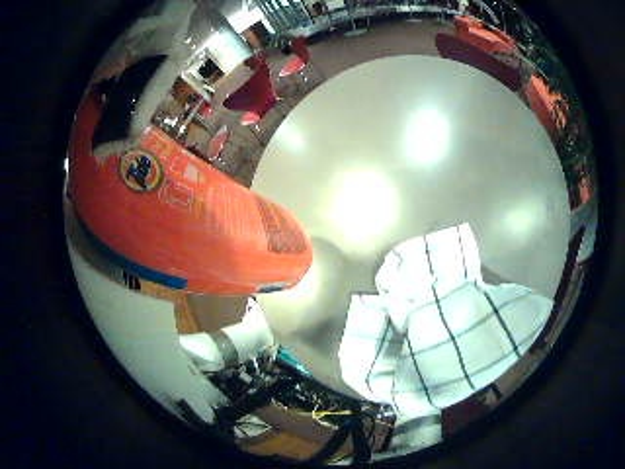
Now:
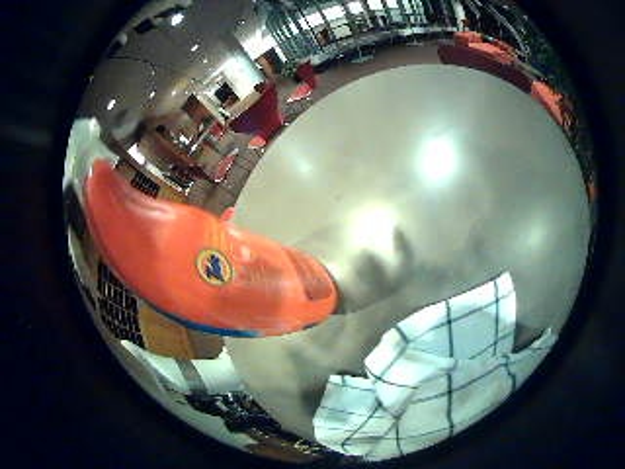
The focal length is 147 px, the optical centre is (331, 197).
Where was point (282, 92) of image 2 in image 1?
[272, 67]
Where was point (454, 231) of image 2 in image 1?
[427, 193]
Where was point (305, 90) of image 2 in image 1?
[297, 65]
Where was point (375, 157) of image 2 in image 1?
[375, 140]
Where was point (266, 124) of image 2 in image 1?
[260, 100]
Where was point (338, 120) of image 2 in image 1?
[343, 105]
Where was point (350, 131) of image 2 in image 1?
[354, 117]
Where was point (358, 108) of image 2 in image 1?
[359, 95]
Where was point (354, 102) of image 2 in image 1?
[355, 89]
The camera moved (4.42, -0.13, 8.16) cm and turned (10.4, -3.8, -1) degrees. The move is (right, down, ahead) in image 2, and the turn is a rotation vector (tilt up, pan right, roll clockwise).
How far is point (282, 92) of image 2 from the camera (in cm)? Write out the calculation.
Match in image 1: (272, 67)
Lens distortion: too large to triangulate
Estimated depth: about 330.3 cm
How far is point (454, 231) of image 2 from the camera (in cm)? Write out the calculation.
Match in image 1: (427, 193)
Lens distortion: too large to triangulate
Estimated depth: about 13.1 cm
